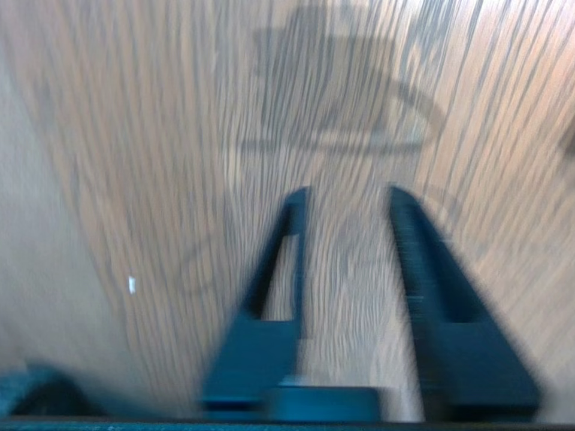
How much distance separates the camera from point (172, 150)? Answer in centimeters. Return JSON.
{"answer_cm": 25.6}

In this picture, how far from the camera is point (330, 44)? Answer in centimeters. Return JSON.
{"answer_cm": 20.3}

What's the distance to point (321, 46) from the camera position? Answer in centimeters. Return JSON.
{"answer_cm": 20.4}

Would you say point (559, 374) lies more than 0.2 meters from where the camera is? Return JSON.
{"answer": true}

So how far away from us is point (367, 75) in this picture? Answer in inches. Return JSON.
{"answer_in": 8.2}

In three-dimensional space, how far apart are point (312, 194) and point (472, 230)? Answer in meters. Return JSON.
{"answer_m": 0.115}

